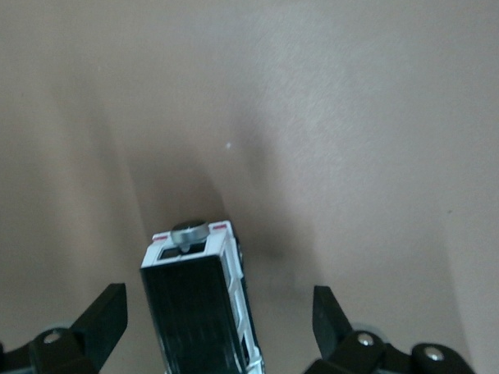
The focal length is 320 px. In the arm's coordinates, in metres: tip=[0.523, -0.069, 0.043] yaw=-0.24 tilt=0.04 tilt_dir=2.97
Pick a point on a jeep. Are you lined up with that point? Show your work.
Jeep: pixel (198, 297)
Spot straight below the gripper: (223, 292)
Error right in the picture ~ -0.014 m
Error up in the picture ~ -0.002 m
Picture right, in the arm's axes = (cos(yaw), sin(yaw)) = (cos(-0.24), sin(-0.24)) = (0.971, -0.238)
Picture up, in the arm's axes = (-sin(yaw), cos(yaw)) = (0.238, 0.971)
Move = error right * picture right + error up * picture up = -0.014 * (0.971, -0.238) + (-0.002) * (0.238, 0.971) = (-0.014, 0.001) m
Goal = tip + move = (0.523, -0.069) + (-0.014, 0.001) = (0.509, -0.068) m
Length of the move = sqrt((-0.014)**2 + 0.001**2) = 0.014 m
Lined up (within 0.02 m)? 0.014 < 0.02, so yes
